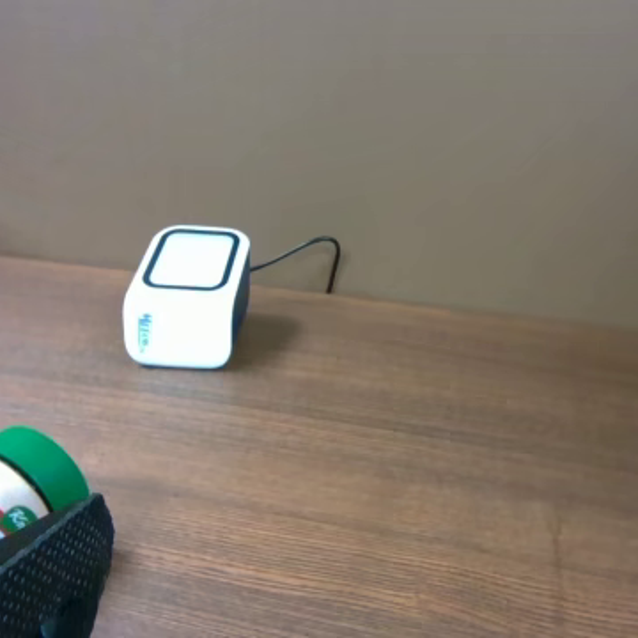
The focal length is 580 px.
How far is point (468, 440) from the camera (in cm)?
42.6
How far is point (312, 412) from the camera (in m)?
0.444
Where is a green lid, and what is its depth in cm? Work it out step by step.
Position in the image: (22, 445)
Edges: (26, 477), (52, 440)
Size in the image = √((52 − 26)² + (477 − 440)²) = 45 px
Physical size ≈ 2.2 cm
Depth = focal length × physical size ÷ size in the image = 580 × 2.2 ÷ 45 = 28.4 cm
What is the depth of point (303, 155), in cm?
58.5
